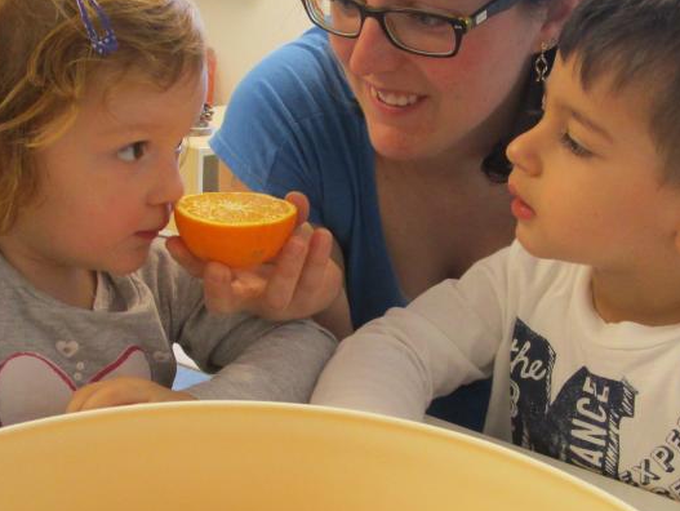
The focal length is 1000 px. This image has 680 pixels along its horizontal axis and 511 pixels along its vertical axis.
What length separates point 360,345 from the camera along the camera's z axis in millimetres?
1006

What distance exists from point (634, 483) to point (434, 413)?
338 mm

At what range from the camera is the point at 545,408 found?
1.05 metres

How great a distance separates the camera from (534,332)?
3.54ft

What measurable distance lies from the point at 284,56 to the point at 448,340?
1.70ft

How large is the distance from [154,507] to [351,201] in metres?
0.82

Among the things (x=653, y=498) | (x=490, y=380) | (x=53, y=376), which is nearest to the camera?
(x=653, y=498)

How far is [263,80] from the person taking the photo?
4.42 feet

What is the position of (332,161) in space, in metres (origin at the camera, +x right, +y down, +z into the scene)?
(-0.01, -0.12, 1.31)

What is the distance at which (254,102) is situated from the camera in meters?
1.33

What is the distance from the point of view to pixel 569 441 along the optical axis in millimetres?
1017

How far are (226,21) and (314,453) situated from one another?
4398mm

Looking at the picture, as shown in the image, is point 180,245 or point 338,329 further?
point 338,329

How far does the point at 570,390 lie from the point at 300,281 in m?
0.31

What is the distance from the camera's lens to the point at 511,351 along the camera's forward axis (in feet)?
3.61

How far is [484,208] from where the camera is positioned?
4.50 ft

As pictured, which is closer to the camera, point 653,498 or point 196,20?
point 653,498

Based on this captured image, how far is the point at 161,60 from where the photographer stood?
0.95 metres

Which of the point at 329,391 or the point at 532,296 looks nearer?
the point at 329,391

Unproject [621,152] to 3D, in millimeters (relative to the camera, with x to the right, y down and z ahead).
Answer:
(262, -95, 946)

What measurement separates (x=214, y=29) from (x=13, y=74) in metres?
3.96

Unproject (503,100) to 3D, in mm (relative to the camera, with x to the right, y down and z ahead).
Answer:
(202, -191, 1256)

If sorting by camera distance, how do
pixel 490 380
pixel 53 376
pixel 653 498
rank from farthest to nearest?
1. pixel 490 380
2. pixel 53 376
3. pixel 653 498
